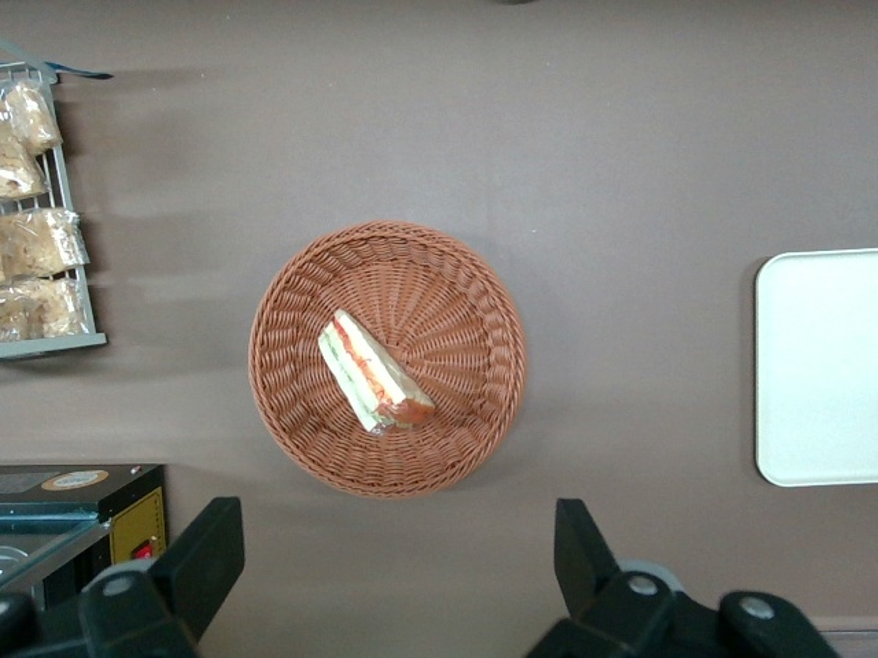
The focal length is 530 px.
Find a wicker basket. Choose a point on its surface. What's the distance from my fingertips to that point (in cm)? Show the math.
Where the fingertips would meet: pixel (403, 506), depth ~ 16.3 cm
Wicker basket: pixel (453, 274), depth ~ 57.8 cm
Ahead = object depth - fingertip depth = 57.8 - 16.3 = 41.5 cm
Right of the fingertips ~ 2.4 cm
Down from the fingertips ~ -11.9 cm
Total distance = sqrt(ahead**2 + right**2 + down**2) = sqrt(41.5**2 + 2.4**2 + (-11.9)**2) = 43.2 cm
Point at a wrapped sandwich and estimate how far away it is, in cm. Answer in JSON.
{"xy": [373, 373], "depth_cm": 51.4}
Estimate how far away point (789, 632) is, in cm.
8.9
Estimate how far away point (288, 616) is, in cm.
64.3
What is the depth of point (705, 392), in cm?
60.6
